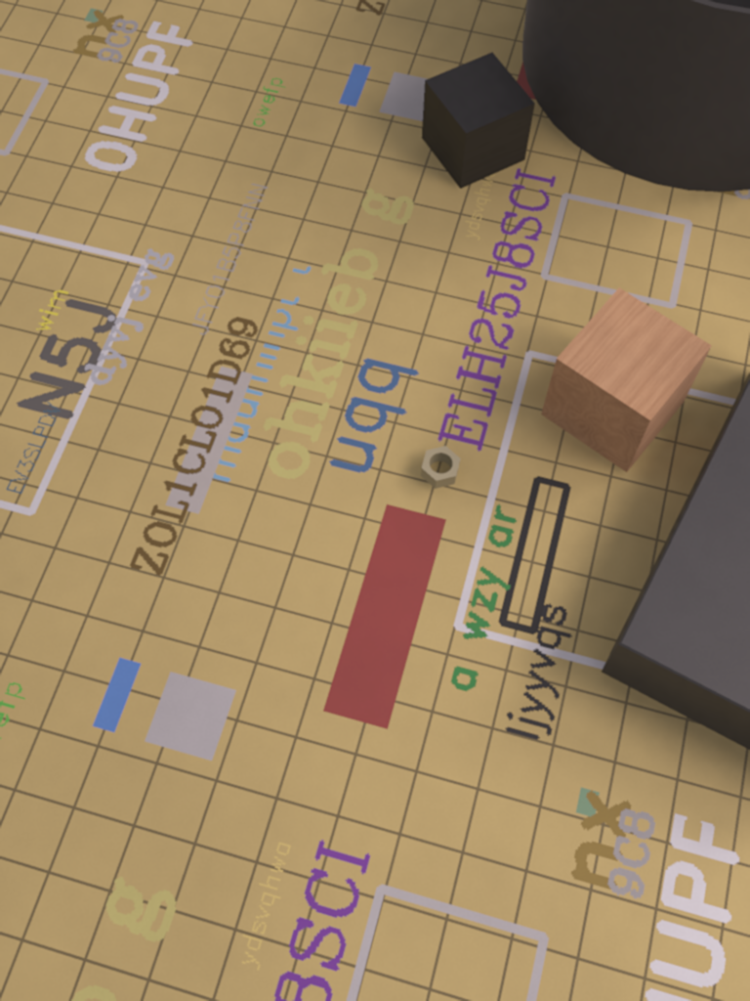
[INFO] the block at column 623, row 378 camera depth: 48.1 centimetres
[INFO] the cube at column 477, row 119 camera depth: 55.5 centimetres
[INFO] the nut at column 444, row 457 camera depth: 51.4 centimetres
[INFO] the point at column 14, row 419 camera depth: 52.7 centimetres
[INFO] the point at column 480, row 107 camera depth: 55.8 centimetres
